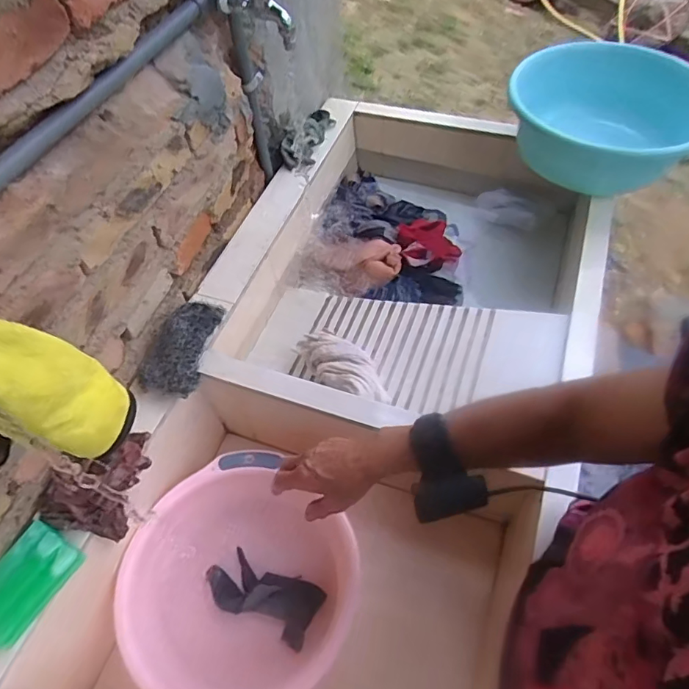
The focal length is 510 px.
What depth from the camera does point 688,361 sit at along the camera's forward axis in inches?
12.38

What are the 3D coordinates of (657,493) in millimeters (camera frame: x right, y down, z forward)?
(193, 92, 317)

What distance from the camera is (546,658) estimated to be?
34.8 cm

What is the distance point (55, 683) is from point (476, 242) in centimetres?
99.1

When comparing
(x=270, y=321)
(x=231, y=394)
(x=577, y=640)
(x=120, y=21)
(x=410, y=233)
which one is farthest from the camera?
(x=410, y=233)

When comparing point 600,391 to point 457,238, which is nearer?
point 600,391

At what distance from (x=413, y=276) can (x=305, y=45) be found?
0.517 m

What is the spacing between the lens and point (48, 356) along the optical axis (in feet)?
1.369

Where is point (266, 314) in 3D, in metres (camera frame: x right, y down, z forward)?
(-0.133, -0.052, 0.876)

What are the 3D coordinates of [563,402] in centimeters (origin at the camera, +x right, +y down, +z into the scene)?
(19.0, 5.1, 44.6)

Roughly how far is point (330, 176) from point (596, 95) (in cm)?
61.3

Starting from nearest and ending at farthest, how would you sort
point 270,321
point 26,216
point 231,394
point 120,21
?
point 26,216
point 120,21
point 231,394
point 270,321

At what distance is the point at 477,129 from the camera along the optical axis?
1.134m

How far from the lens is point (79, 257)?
560mm

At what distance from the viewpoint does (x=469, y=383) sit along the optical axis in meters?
0.730

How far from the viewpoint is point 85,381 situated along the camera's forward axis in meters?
0.441

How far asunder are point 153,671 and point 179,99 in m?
0.695

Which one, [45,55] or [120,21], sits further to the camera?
[120,21]

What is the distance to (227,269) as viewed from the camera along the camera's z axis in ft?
2.660

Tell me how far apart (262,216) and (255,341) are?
0.727 ft

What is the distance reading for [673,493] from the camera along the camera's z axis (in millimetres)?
307

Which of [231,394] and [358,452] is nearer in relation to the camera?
[358,452]

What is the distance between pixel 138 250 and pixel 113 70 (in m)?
0.205
